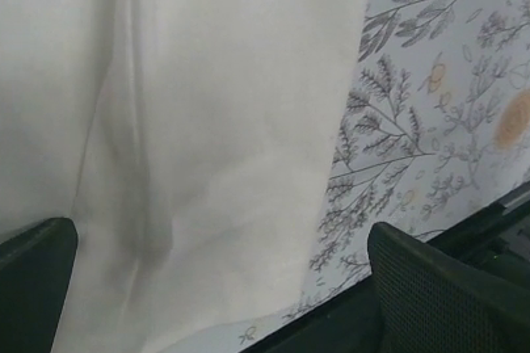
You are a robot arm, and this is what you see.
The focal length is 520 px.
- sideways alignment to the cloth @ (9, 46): left 4.9 cm
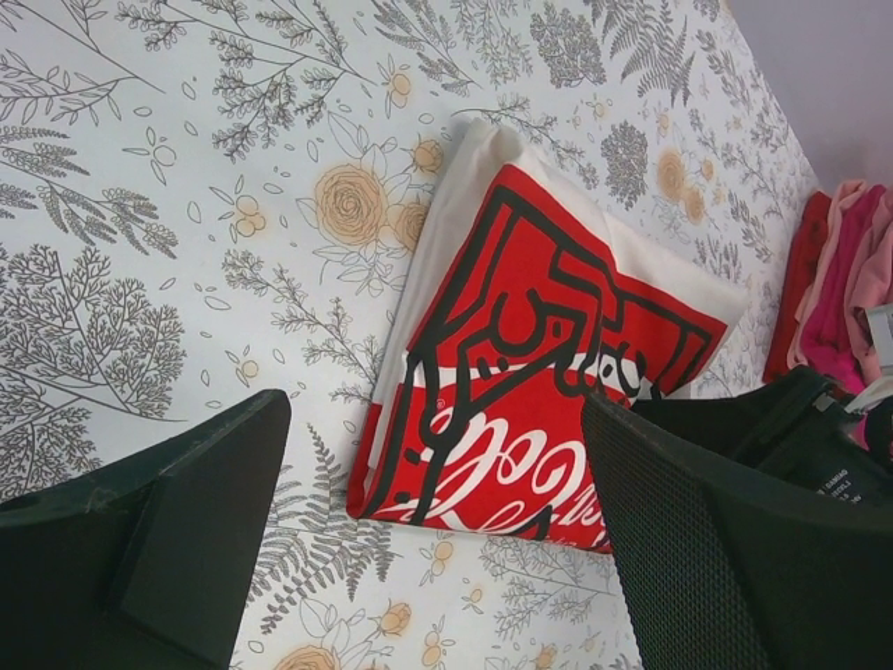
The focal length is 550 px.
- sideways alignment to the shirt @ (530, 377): right 5.4 cm
